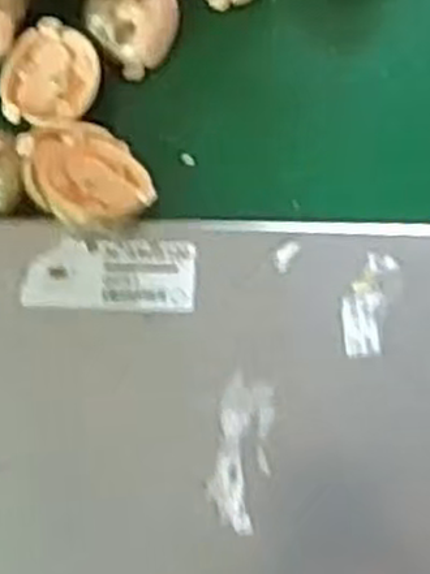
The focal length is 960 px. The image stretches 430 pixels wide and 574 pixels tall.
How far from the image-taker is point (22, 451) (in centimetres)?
42.5

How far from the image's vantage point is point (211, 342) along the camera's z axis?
42.8cm

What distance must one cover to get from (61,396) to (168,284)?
6.9 cm

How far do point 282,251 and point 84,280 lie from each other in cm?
9.1

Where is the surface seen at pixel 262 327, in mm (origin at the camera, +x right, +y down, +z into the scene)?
(21, 18, 429)

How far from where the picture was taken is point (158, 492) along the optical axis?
416 mm

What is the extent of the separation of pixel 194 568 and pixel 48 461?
0.080 meters

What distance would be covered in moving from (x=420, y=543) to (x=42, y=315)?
0.639ft

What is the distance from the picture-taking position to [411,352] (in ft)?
1.381

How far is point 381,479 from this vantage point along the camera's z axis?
0.413 meters

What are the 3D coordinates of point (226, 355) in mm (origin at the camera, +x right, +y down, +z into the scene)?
(5, 31, 426)

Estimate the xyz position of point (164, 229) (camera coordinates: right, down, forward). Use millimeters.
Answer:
(-23, -26, 442)

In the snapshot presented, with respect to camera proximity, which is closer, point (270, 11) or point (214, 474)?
point (214, 474)

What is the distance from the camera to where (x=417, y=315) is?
42.3cm

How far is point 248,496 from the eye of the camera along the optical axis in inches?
16.23

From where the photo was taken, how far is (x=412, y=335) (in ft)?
1.384

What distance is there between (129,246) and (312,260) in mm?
83

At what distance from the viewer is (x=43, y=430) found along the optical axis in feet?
1.398

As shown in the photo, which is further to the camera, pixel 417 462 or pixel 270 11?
pixel 270 11

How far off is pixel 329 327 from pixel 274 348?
26mm
